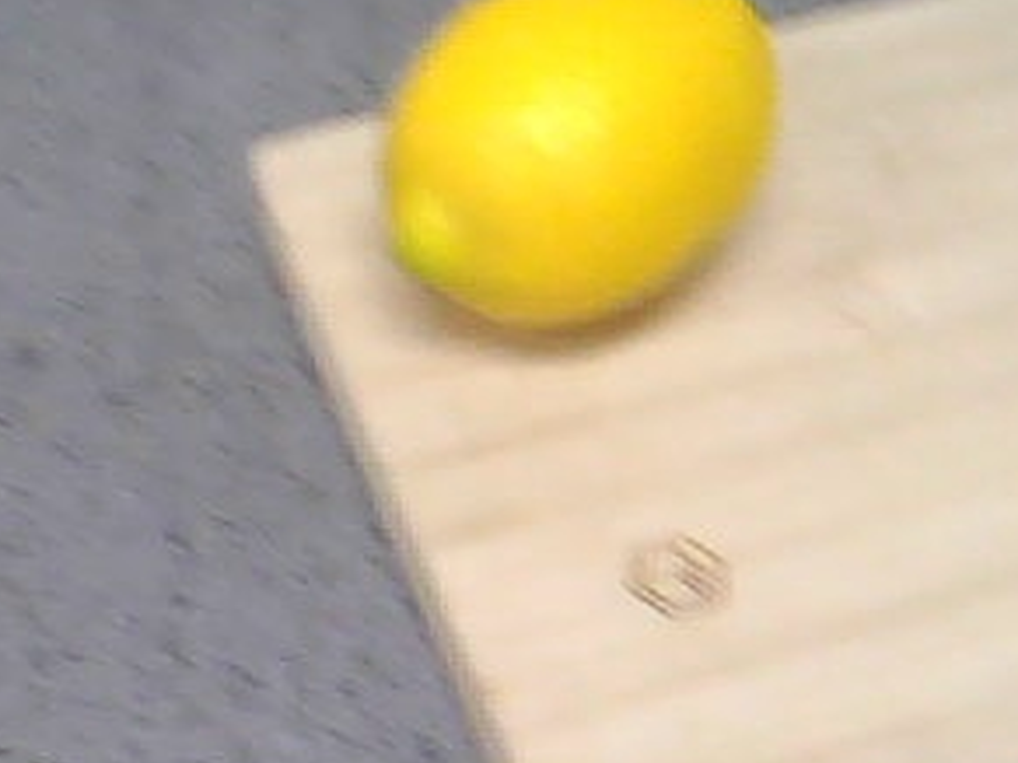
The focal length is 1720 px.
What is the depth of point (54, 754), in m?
0.295
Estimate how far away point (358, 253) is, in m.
0.347
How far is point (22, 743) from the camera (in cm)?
29.7
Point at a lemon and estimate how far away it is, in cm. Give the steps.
Position in the image: (582, 117)
Endpoints: (386, 134), (771, 134)
Apparent size = 771 - 386 = 385 px
True size ≈ 6.9 cm
Distance from the camera = focal length × true size / apparent size = 1720 × 6.9 / 385 = 30.8 cm
